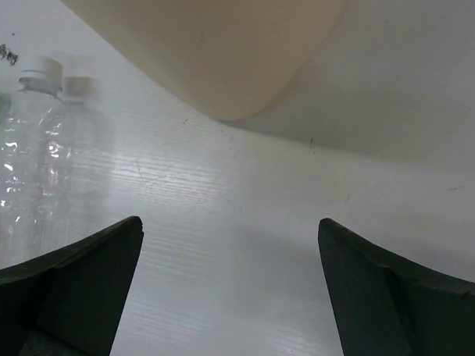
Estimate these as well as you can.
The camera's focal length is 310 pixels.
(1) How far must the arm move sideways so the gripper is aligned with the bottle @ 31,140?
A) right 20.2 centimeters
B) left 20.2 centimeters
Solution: B
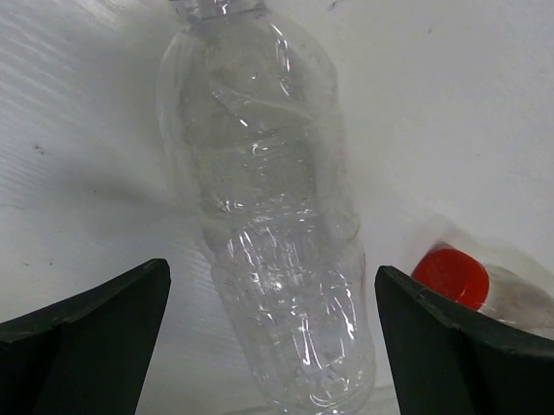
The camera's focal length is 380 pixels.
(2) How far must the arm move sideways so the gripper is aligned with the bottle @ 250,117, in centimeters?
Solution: Left 1.0 centimeters
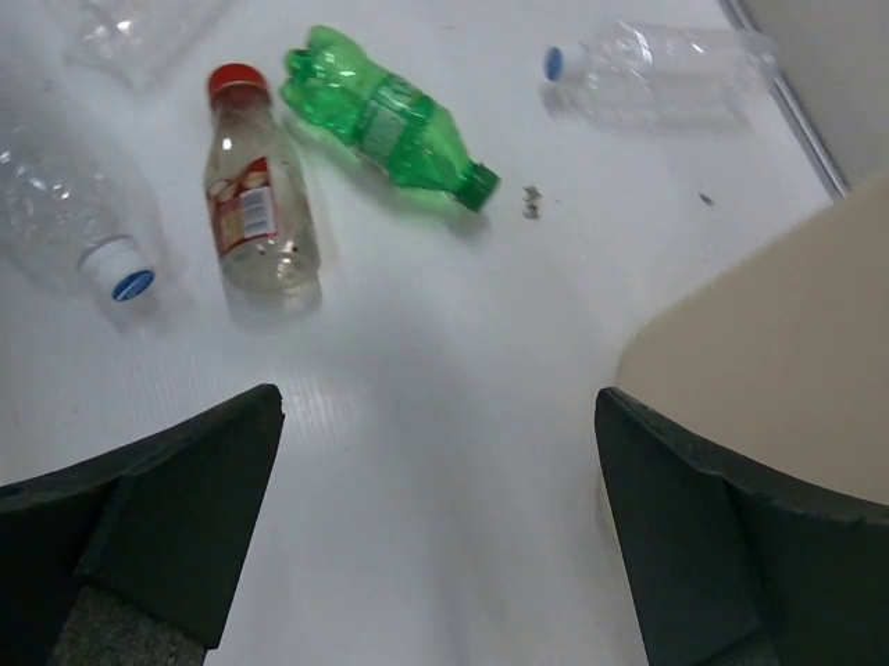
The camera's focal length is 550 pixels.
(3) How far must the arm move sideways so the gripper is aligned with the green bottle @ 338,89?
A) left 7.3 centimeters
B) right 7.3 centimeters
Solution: A
